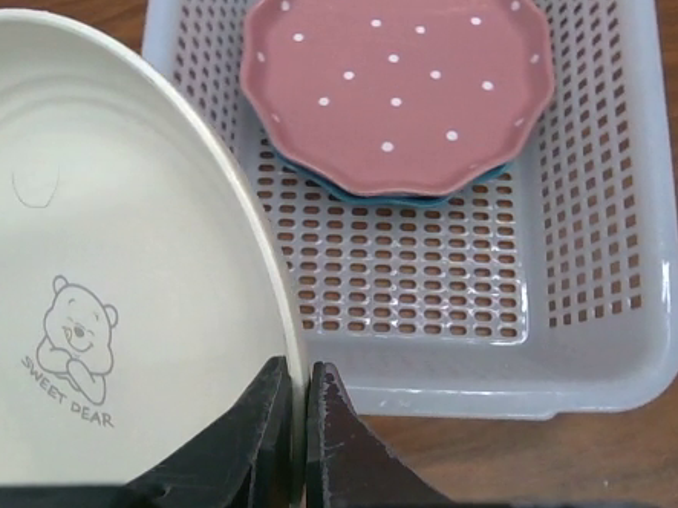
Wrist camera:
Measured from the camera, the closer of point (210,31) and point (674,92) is point (210,31).
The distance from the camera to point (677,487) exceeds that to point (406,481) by 10.9 inches.
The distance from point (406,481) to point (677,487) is 14.0 inches.
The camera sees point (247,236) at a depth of 5.9 inches.
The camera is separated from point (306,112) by 14.7 inches.
